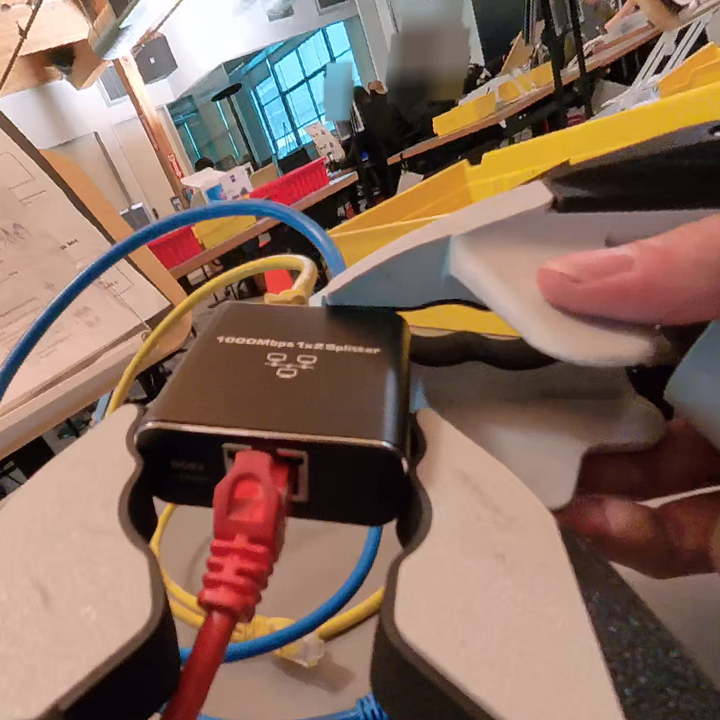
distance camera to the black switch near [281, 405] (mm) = 106
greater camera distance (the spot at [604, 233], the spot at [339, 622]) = spot at [339, 622]
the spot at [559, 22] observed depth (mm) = 2499
